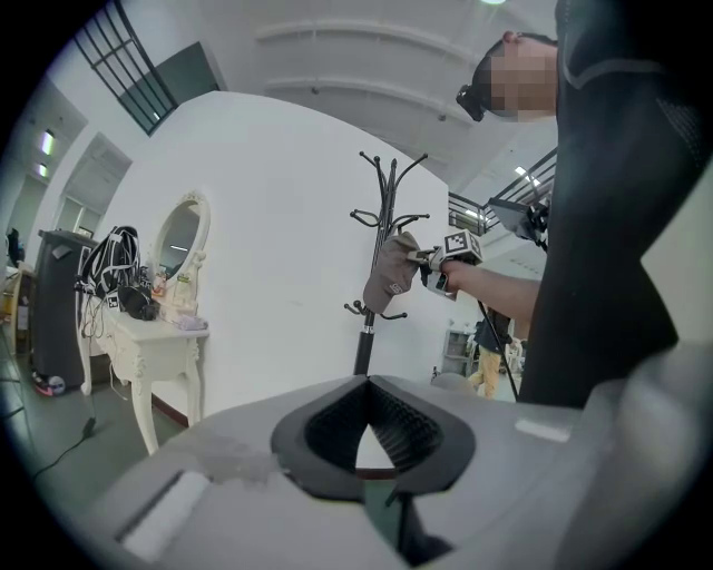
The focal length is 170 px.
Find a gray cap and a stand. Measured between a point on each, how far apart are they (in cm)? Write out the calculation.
Gray cap: pixel (392, 274), depth: about 49.0 cm
Stand: pixel (384, 223), depth: about 60.6 cm
Offset in the image plane: about 20.5 cm
Depth offset = 60.6 - 49.0 = 11.6 cm
Distance = sqrt(offset in the image plane^2 + depth offset^2) = sqrt(20.5^2 + 11.6^2) = 23.6 cm
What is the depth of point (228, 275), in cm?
78.2
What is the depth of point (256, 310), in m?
0.776
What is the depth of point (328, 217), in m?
0.899
